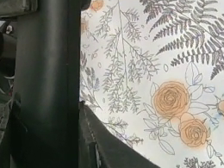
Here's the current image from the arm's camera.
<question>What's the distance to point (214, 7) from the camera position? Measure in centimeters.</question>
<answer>~36.6 cm</answer>
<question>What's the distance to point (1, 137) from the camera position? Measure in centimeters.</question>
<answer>~9.9 cm</answer>
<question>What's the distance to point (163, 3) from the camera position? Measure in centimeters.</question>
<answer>~40.2 cm</answer>
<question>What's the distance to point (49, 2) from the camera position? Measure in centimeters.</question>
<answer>~11.4 cm</answer>
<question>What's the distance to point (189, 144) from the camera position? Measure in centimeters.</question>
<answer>~34.6 cm</answer>
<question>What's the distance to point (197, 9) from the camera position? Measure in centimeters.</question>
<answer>~37.5 cm</answer>
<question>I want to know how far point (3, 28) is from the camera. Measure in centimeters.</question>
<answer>~53.9 cm</answer>
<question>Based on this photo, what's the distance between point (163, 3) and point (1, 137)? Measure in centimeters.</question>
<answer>~33.4 cm</answer>
